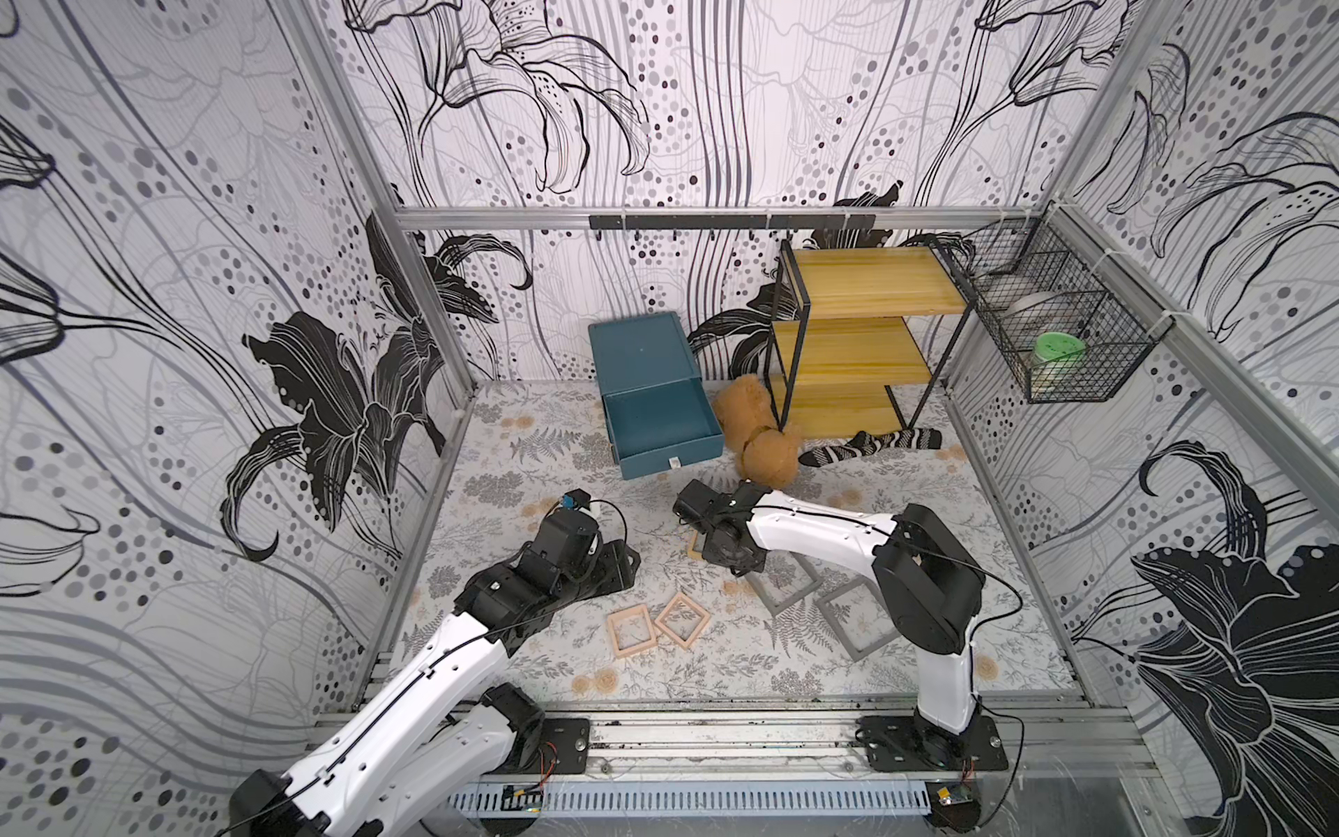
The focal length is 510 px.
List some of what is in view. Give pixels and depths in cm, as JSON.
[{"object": "black wire basket", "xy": [1073, 323], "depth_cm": 90.6}, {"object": "yellow wooden shelf rack", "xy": [923, 287], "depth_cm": 94.3}, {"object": "green lidded cup", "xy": [1057, 358], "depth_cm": 73.2}, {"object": "striped sock", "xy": [863, 443], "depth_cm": 110.1}]
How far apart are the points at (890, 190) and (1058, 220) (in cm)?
28.9
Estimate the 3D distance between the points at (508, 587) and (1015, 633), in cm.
82.3
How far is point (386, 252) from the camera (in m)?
0.943
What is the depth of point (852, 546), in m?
0.534
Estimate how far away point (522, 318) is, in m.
1.133
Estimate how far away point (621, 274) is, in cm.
105.5
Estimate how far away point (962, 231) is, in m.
0.982
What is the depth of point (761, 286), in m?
1.080
